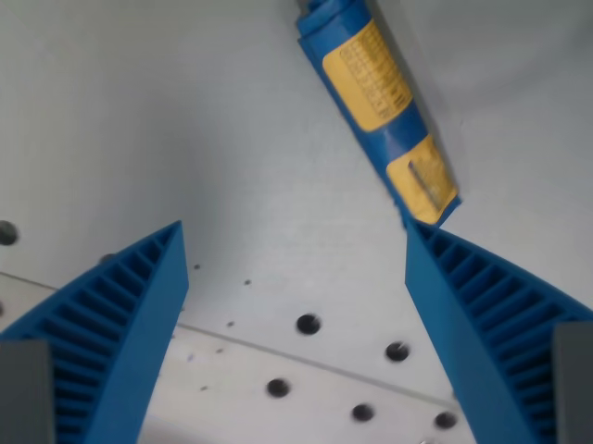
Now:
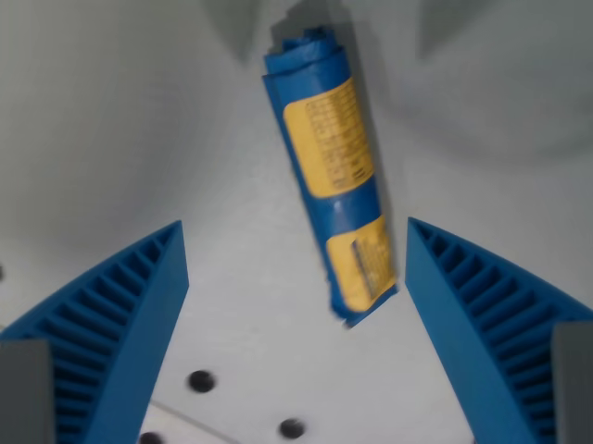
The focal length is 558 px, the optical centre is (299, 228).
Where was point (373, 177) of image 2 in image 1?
[413, 101]
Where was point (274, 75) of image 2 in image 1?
[307, 35]
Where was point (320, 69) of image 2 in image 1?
[344, 18]
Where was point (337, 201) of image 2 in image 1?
[386, 129]
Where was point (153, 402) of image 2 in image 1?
[272, 352]
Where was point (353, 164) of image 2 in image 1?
[392, 93]
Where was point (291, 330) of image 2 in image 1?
[374, 261]
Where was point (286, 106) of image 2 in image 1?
[323, 59]
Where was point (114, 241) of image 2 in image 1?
[208, 217]
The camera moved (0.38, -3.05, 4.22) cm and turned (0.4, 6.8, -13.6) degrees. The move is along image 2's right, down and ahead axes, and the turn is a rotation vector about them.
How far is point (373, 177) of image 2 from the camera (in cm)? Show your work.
In image 1: (413, 101)
Lens distortion: small
With the camera's turn undone = (413, 101) rotated by (-0.4, -6.8, 13.6) degrees = (371, 130)
Parallax in y = 130 − 177 = -47 px
Pixels from centre = 130 − 228 = -98 px
Depth = (focal length × move down − pixels from centre × move ahead) ÷ parallax = (558 × (-3.05) − (-98) × 4.22) ÷ (-47) = (-1701.9 − (-413.56)) ÷ (-47) = -1288.34 ÷ (-47) = 27.4 cm
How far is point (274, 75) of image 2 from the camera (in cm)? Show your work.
In image 1: (307, 35)
Lens distortion: small
With the camera's turn undone = (307, 35) rotated by (-0.4, -6.8, 13.6) degrees = (286, 39)
Parallax in y = 39 − 75 = -36 px
Pixels from centre = 39 − 228 = -189 px
Depth = (focal length × move down − pixels from centre × move ahead) ÷ parallax = (558 × (-3.05) − (-189) × 4.22) ÷ (-36) = (-1701.9 − (-797.58)) ÷ (-36) = -904.32 ÷ (-36) = 25.1 cm
